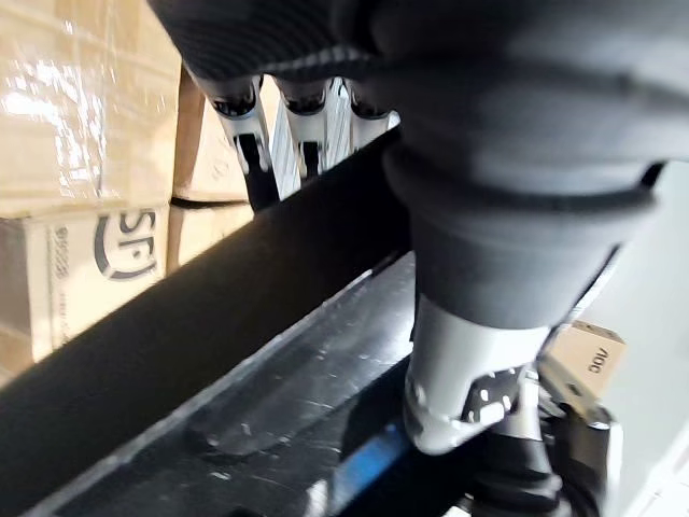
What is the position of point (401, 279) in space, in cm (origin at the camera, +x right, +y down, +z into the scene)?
(1.4, 0.3, 9.7)

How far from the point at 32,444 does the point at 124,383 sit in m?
0.025

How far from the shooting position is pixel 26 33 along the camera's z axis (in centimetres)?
21.8

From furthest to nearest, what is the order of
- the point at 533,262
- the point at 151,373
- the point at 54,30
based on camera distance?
the point at 54,30, the point at 151,373, the point at 533,262

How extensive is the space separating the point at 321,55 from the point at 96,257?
357 mm

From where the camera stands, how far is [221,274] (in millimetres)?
95

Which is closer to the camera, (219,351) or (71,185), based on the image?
(219,351)

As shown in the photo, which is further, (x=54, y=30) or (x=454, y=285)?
(x=54, y=30)

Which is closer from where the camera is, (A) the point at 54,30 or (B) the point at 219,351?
(B) the point at 219,351

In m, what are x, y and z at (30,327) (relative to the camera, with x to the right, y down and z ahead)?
(-0.286, 0.052, 0.283)

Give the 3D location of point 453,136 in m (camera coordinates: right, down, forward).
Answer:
(0.017, -0.023, 0.055)

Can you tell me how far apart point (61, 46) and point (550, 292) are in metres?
0.361

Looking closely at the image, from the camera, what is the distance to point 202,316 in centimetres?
9.1

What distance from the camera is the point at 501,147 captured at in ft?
0.169

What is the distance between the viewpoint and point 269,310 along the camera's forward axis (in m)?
0.089

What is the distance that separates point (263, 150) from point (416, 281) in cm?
10.0

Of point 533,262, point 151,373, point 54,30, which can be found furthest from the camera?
point 54,30

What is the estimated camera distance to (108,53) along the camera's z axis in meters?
0.273

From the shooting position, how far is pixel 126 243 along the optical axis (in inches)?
13.70

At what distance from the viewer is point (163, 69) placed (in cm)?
32.4

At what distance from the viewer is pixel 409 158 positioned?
2.65 inches

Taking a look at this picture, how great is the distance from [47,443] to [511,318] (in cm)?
11.7

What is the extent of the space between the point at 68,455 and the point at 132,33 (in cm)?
35.2
